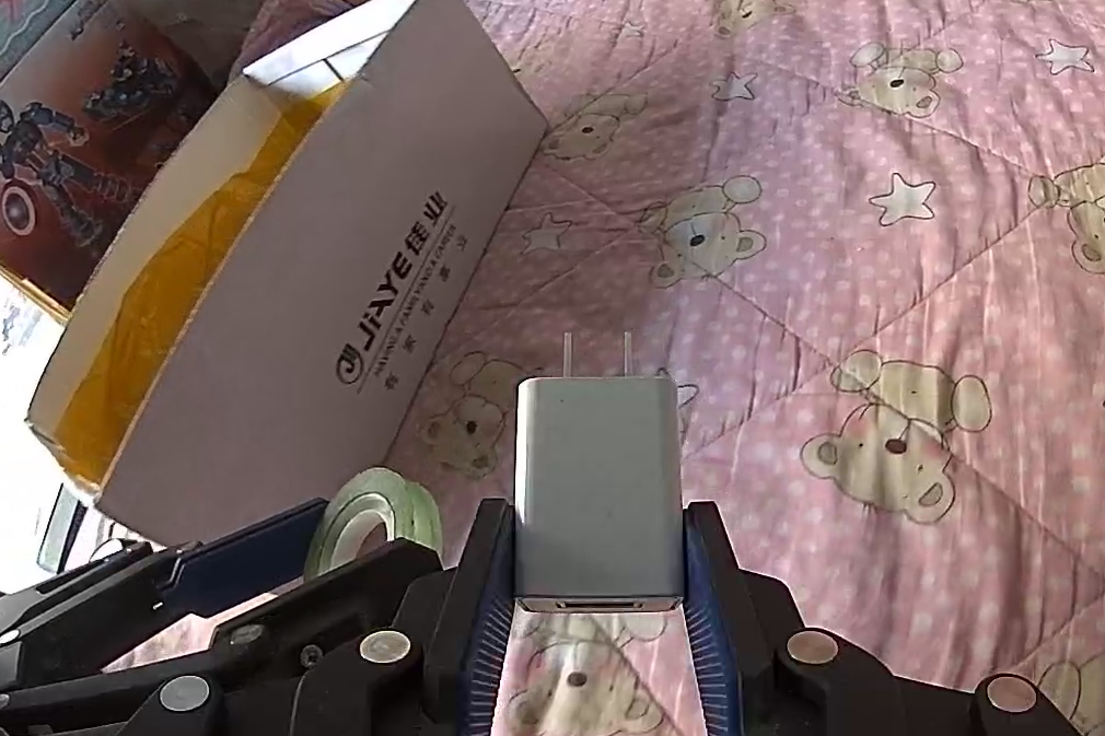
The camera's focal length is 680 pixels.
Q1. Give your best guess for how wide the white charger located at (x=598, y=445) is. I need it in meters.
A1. 0.029 m

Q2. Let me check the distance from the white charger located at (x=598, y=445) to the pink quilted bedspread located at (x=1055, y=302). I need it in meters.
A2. 0.177 m

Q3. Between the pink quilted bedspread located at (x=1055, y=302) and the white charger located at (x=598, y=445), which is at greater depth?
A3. the pink quilted bedspread

